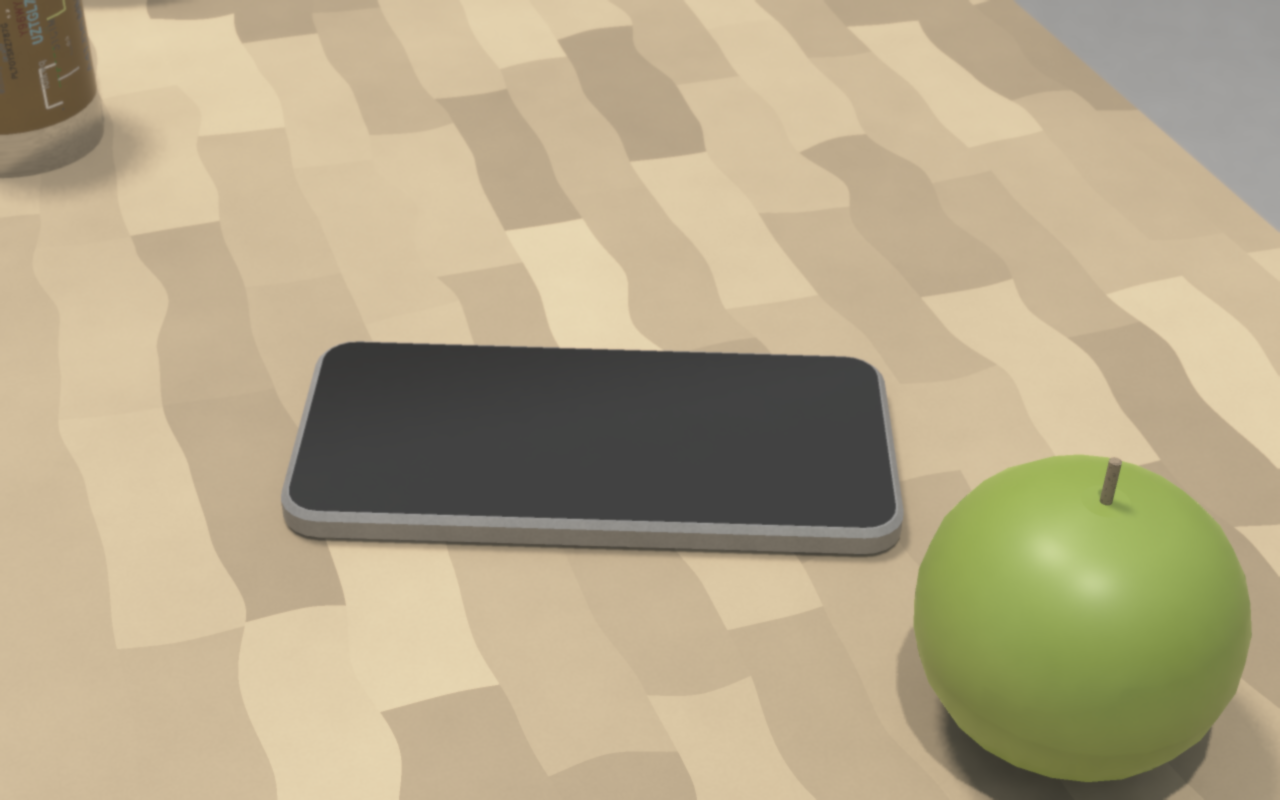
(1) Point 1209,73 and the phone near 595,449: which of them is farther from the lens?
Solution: point 1209,73
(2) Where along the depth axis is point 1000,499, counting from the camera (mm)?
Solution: 366
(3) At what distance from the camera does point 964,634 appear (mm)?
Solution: 357
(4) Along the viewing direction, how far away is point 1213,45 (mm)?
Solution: 2100
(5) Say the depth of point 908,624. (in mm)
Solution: 418
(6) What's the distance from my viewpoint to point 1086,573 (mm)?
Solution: 347
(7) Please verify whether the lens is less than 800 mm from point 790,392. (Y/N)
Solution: Y.
